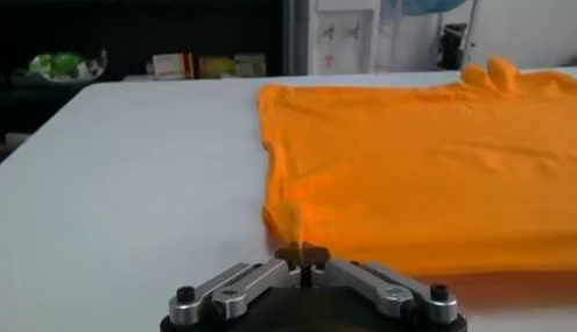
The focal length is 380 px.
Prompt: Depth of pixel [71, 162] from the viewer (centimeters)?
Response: 40.2cm

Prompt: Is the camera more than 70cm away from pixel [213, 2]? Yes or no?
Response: yes

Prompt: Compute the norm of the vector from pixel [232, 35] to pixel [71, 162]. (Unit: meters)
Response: 1.531m

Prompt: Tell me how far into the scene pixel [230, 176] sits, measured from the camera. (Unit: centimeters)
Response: 38.0cm

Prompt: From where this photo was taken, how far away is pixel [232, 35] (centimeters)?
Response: 180.3cm

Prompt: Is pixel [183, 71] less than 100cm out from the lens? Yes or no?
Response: no

